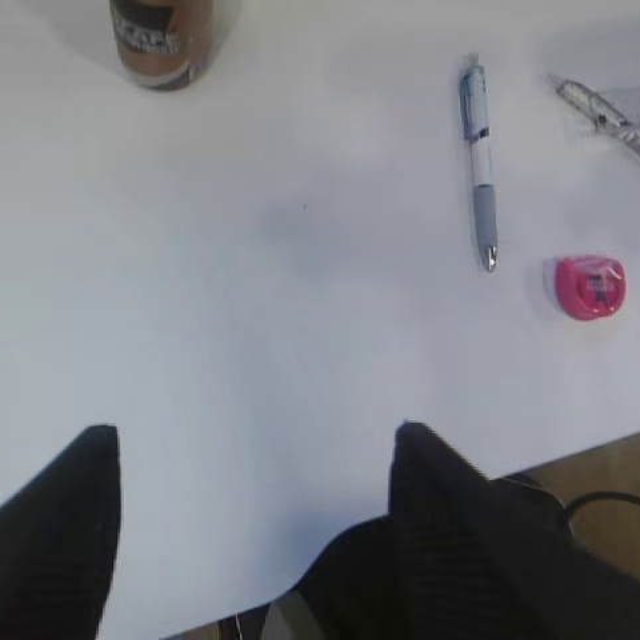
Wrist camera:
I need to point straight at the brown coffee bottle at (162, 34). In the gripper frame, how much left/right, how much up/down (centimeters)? left by 4.9, up by 7.8
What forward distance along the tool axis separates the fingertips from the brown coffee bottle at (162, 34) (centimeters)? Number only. 27.9
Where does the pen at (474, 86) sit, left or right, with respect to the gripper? right
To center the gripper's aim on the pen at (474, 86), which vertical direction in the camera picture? up
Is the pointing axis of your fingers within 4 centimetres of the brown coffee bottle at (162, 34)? nope
